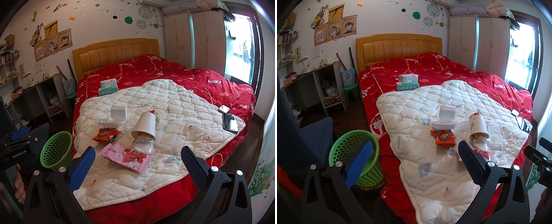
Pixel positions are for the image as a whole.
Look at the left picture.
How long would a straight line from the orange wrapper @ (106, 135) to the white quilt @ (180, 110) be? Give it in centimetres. Looks like 36.2cm.
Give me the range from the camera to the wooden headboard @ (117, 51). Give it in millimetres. The wooden headboard @ (117, 51) sits about 1682mm away.
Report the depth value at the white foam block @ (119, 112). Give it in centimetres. That's 41.0cm.
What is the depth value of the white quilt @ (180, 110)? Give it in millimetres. I'd estimate 485mm.
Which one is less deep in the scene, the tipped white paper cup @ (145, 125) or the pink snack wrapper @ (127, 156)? The pink snack wrapper is closer to the camera.
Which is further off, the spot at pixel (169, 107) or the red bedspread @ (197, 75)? Looks like the red bedspread @ (197, 75).
